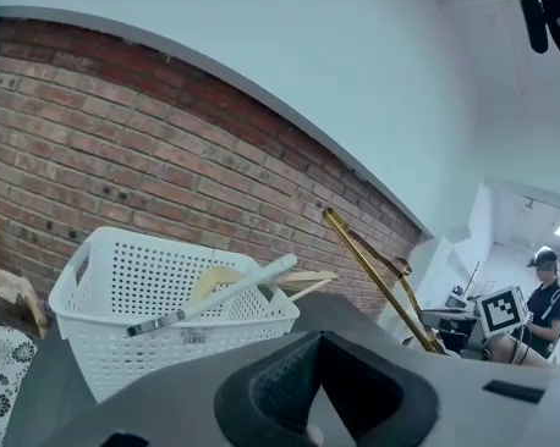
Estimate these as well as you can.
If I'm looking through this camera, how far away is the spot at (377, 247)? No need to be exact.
111 cm.
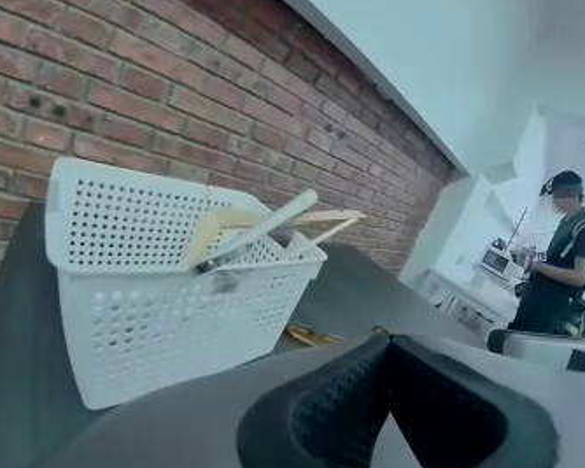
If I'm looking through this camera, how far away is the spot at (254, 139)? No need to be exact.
78 cm.
